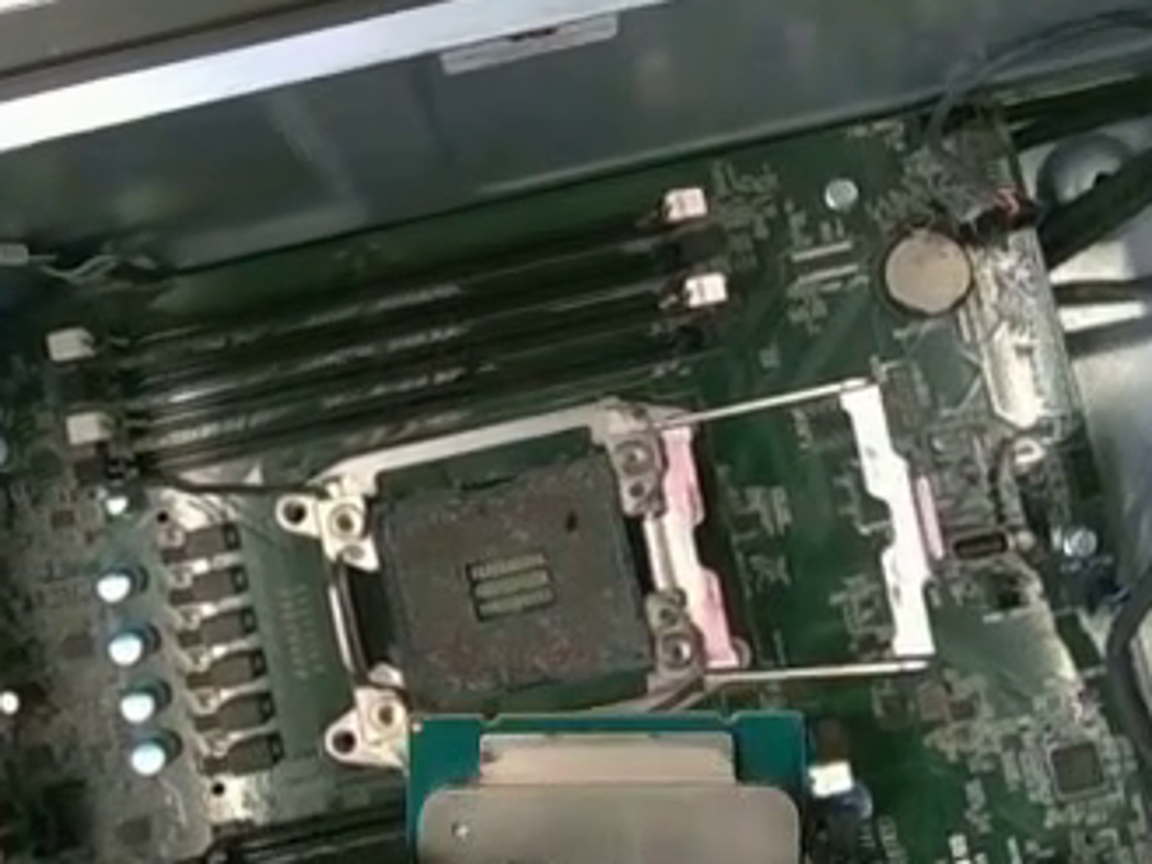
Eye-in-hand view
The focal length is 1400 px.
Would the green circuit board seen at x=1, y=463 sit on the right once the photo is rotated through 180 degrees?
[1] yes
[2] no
1
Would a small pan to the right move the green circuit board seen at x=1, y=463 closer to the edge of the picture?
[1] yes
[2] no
1
